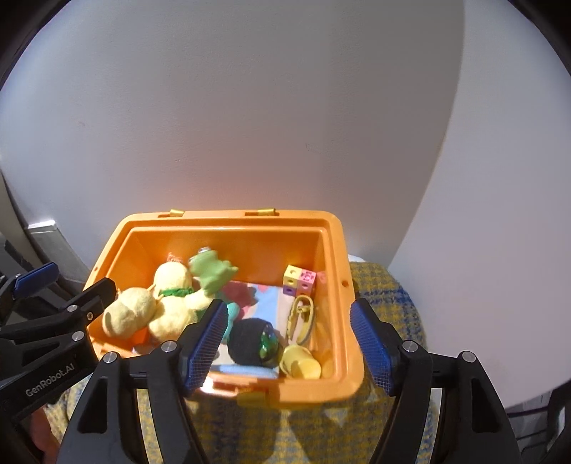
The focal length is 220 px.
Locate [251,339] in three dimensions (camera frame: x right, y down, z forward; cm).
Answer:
(-4.2, 10.4, 22.1)

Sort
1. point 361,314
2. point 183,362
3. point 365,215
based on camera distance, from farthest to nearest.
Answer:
point 365,215, point 361,314, point 183,362

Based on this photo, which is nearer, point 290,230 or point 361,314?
point 361,314

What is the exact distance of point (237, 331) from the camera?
0.231 m

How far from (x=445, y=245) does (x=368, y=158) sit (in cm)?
16.6

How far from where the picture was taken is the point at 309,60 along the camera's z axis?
0.174m

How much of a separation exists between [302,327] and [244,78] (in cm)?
31.0

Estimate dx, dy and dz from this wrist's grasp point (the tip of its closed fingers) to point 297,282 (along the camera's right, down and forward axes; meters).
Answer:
(0.008, 0.013, 0.149)

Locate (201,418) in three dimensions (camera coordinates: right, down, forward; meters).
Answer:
(-0.110, 0.218, 0.192)

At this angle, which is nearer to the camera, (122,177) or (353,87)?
(353,87)

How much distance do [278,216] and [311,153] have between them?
100 millimetres

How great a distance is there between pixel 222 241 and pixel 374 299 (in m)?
0.242

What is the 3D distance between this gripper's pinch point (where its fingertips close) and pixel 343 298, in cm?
6.1

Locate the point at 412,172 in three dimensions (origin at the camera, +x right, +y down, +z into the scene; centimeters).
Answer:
(18.7, -11.0, 28.3)

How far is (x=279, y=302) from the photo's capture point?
0.981 ft

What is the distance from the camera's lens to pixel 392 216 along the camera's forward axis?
1.141 ft

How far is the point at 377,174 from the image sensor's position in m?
0.291

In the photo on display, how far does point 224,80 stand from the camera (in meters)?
0.181

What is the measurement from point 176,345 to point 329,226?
19.1cm

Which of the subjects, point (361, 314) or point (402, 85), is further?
point (402, 85)

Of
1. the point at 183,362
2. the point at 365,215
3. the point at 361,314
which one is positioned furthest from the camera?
the point at 365,215

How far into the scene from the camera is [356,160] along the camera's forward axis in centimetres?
27.7

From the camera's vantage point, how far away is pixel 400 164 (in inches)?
10.88

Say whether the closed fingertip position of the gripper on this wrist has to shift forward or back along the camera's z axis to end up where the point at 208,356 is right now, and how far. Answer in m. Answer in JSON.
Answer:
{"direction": "back", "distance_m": 0.049}

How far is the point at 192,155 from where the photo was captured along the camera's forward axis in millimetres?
242

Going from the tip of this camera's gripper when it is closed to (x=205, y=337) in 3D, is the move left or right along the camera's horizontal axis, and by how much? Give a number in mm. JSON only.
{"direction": "left", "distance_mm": 36}

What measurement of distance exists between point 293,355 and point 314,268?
11.6 centimetres
